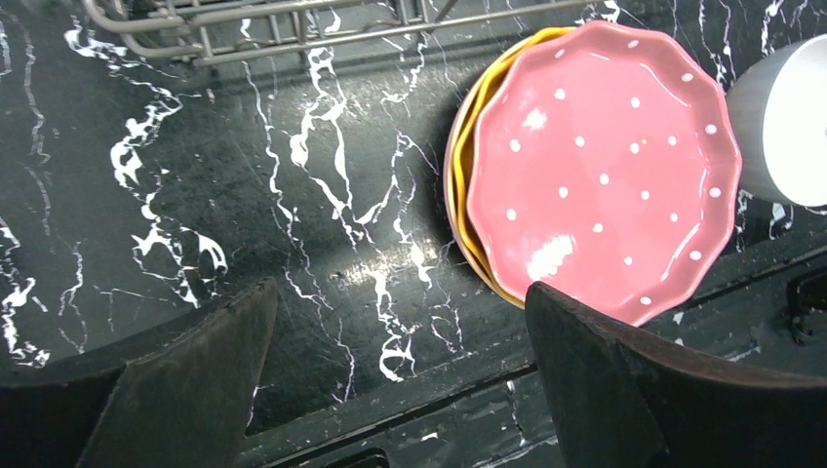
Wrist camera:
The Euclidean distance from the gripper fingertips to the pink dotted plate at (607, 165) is 202 millimeters.
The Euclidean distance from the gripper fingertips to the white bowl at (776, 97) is 307 millimeters.
